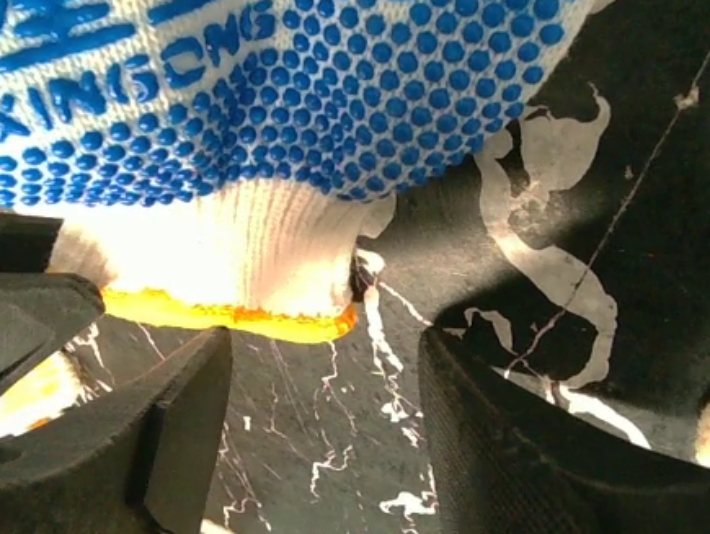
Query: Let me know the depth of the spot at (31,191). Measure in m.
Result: Close to 0.097m.
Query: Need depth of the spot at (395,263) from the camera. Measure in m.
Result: Around 0.143m.
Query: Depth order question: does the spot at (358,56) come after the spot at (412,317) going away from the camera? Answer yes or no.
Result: no
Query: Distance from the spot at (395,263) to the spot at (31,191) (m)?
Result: It comes to 0.076m.
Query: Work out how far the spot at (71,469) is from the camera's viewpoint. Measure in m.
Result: Roughly 0.066m.
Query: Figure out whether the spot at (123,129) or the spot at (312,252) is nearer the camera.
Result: The nearer one is the spot at (123,129).
